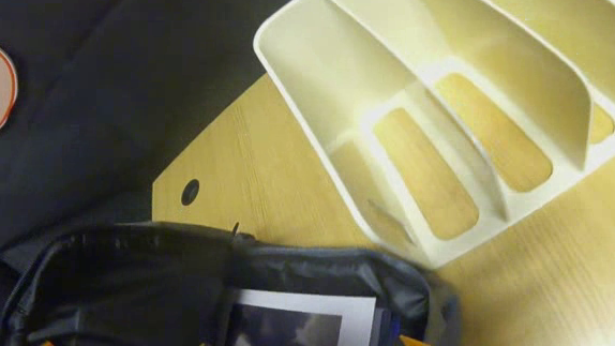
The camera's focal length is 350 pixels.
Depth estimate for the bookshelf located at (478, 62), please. 32.3 cm
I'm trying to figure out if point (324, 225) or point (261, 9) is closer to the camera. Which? point (324, 225)
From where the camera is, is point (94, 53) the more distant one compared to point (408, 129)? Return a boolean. true
